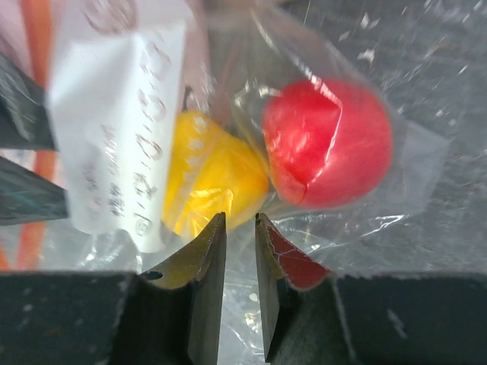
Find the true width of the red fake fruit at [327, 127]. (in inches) I'd say 2.9 in.
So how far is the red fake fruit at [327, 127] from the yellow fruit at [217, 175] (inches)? Straight line: 2.7 in.
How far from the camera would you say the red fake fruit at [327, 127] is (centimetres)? That's 16.8 cm.
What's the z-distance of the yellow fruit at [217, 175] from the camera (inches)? The depth is 7.1 in.
